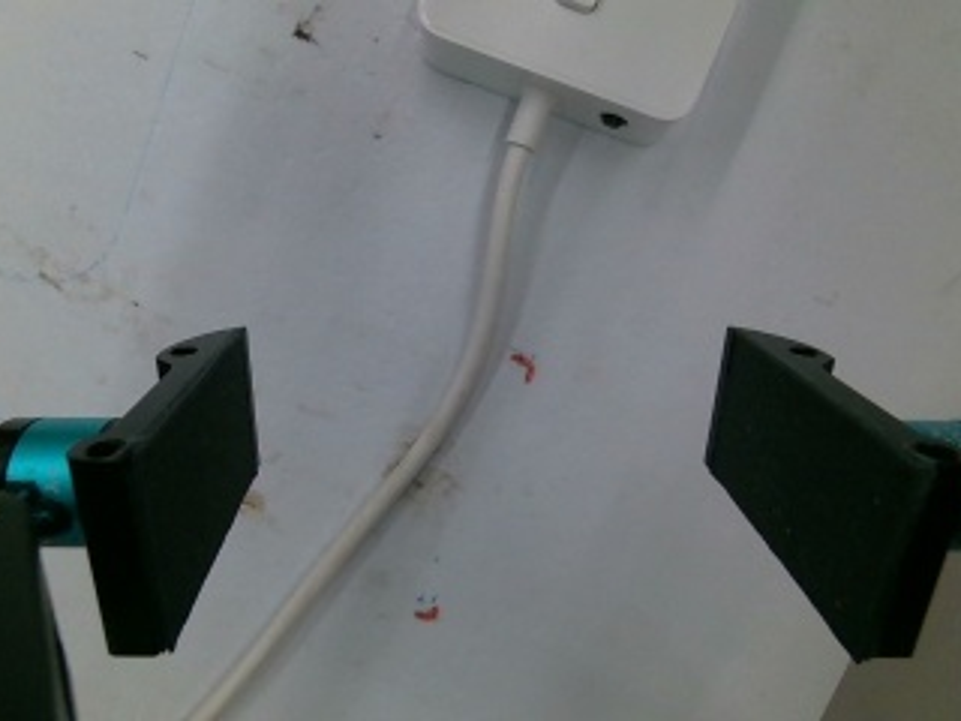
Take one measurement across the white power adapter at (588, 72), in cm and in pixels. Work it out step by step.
True size: about 7.7 cm
Edges: (448, 72), (707, 72)
Apparent size = 707 - 448 = 259 px
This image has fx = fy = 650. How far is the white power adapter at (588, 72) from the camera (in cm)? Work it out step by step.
Distance from the camera = focal length * true size / apparent size = 650 * 7.7 / 259 = 19.3 cm
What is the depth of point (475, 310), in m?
0.221
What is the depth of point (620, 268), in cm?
21.9
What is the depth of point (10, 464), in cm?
7.8
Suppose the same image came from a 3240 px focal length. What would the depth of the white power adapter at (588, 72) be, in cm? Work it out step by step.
Distance from the camera = focal length * true size / apparent size = 3240 * 7.7 / 259 = 96.3 cm
